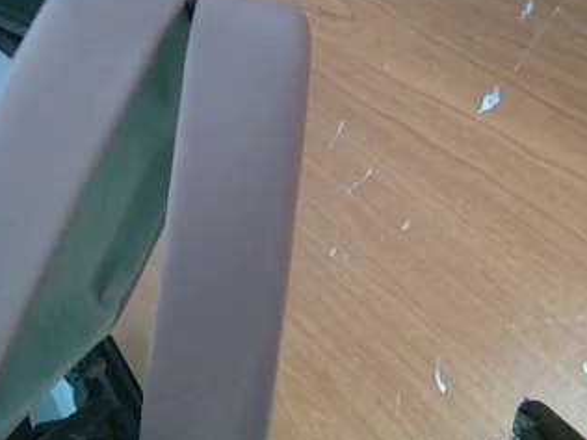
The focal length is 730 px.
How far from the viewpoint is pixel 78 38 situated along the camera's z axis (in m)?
0.085

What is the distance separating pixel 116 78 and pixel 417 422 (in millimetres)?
276

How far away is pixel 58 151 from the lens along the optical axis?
0.082 meters

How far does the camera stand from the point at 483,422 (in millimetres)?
296

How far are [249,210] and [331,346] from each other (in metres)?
0.302

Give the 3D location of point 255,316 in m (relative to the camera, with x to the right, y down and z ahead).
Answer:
(-0.004, 0.011, 0.081)

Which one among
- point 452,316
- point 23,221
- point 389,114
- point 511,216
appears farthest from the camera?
point 389,114

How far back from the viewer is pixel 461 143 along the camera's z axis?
0.993 ft

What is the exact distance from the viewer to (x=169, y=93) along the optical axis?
3.78 inches

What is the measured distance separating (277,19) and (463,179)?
22.6cm

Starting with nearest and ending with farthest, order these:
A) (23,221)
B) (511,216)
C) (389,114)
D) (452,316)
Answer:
(23,221) → (511,216) → (452,316) → (389,114)

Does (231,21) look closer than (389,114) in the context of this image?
Yes

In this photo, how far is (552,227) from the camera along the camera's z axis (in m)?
0.268

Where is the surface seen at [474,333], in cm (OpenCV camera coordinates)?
(7.4, 4.6, 30.0)

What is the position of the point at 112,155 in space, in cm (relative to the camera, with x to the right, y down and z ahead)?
(-2.1, -0.8, 8.6)

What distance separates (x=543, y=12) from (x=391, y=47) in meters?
0.083

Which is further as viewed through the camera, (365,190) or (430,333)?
(365,190)

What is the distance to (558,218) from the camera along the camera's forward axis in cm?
26.6

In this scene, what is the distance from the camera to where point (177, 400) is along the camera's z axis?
0.081 m

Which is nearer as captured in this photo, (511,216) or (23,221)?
(23,221)

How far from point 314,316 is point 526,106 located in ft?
0.539

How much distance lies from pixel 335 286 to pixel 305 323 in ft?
0.111

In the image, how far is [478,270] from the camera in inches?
11.70
